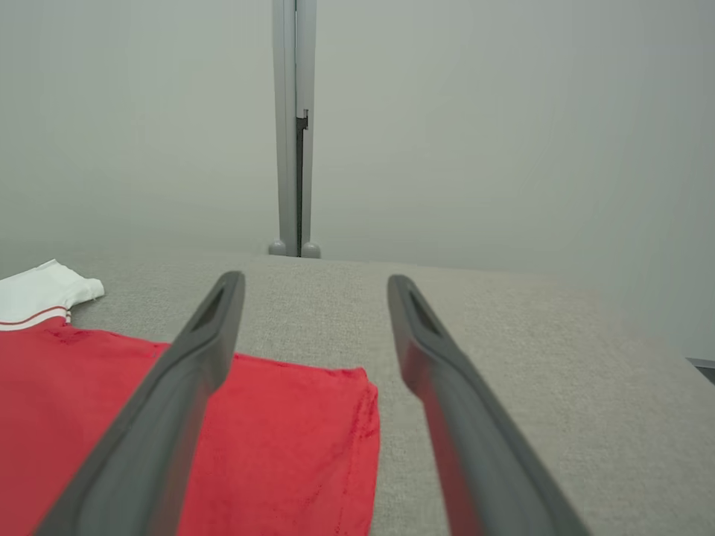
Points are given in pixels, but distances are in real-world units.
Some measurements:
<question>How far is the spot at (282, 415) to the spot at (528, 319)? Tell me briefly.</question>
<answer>Close to 26.9 cm.</answer>
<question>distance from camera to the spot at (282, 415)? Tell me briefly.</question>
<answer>Maybe 23.7 cm.</answer>
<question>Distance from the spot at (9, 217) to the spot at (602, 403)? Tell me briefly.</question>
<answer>111.7 cm or so.</answer>
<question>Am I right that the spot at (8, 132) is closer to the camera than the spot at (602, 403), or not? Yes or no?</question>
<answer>No</answer>
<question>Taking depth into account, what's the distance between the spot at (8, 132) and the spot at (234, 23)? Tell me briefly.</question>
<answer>It comes to 53.6 cm.</answer>
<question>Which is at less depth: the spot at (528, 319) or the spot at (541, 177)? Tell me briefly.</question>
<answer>The spot at (528, 319), it seems.</answer>
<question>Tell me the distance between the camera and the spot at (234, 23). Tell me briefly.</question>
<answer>I'd estimate 55.3 cm.</answer>
